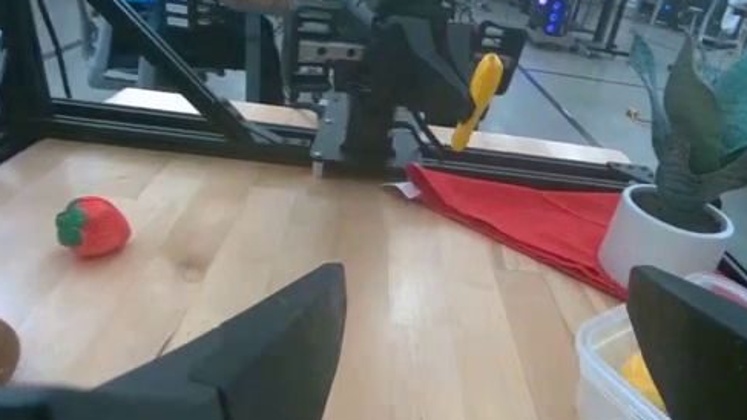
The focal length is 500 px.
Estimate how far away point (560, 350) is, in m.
0.376
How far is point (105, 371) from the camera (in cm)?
29.5
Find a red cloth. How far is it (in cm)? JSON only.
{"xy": [549, 224], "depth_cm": 53.4}
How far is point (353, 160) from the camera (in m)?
0.559
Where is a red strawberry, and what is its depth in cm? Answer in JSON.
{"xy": [92, 227], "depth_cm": 36.3}
